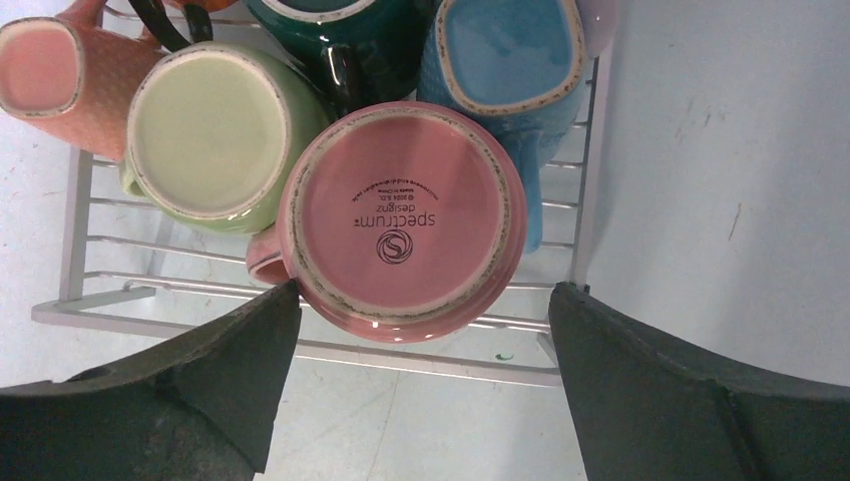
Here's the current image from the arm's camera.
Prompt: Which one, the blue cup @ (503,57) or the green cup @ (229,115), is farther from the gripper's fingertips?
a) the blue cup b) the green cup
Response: b)

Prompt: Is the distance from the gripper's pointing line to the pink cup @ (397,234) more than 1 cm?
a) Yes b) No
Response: a)

